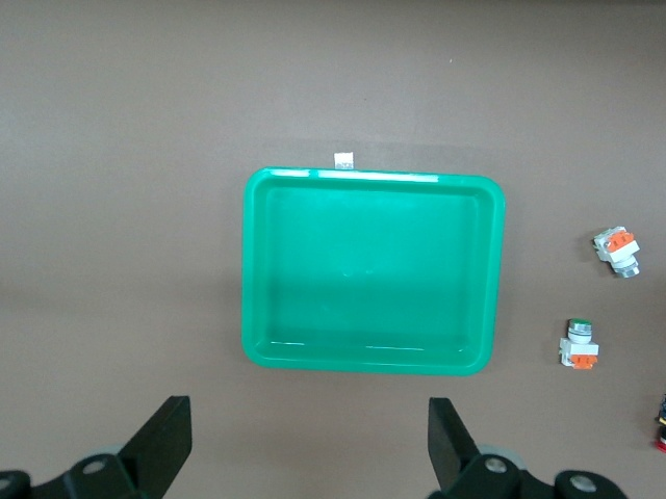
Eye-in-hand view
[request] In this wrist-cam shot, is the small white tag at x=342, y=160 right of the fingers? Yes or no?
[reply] Yes.
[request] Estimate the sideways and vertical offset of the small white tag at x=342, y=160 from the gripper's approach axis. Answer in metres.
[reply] The sideways and vertical offset from the gripper's axis to the small white tag at x=342, y=160 is 0.018 metres to the right and 0.153 metres up.
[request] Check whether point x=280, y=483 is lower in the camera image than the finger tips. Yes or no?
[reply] Yes.
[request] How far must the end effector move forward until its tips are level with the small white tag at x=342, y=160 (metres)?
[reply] Only counting the approach direction, the small white tag at x=342, y=160 is forward of the fingertip plane by 0.382 metres.
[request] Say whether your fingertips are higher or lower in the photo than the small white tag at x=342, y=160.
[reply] In the photo, the fingertips appear lower than the small white tag at x=342, y=160.
